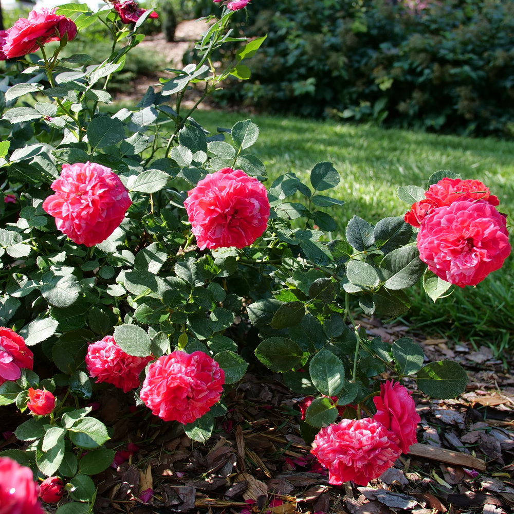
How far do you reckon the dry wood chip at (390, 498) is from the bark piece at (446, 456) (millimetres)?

110

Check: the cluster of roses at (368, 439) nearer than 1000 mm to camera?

Yes.

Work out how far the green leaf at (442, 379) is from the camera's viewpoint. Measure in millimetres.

742

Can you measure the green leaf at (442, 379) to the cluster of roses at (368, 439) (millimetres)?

127

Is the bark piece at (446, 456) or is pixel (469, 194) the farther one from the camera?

bark piece at (446, 456)

